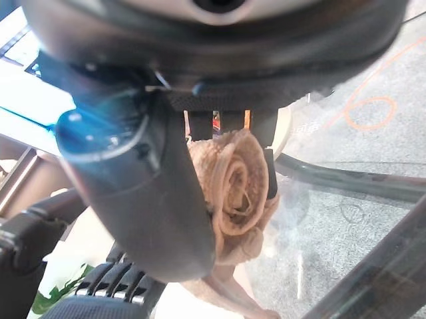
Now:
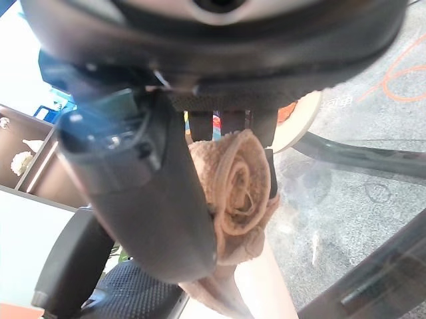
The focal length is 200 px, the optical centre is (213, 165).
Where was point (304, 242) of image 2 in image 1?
[286, 264]
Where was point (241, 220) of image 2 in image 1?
moved
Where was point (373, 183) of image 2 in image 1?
[347, 204]
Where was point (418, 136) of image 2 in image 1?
[385, 159]
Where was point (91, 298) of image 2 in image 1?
out of view
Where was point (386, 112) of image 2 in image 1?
[355, 136]
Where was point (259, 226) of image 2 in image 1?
on the gripper
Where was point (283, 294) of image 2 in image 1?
out of view
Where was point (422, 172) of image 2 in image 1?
[390, 193]
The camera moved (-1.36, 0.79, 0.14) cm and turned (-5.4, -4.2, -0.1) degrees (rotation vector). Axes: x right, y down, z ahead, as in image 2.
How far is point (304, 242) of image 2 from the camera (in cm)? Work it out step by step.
Match in image 1: (286, 264)
Lens distortion: small
With the camera's turn undone = (286, 264) rotated by (5.4, 4.2, 0.1) degrees = (300, 244)
Parallax in x = 300 - 304 = -4 px, too small to triangulate
Depth ~ 60.8 cm
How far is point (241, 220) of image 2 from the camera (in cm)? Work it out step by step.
Match in image 1: it moved, so can't triangulate
Depth ~ 8.9 cm
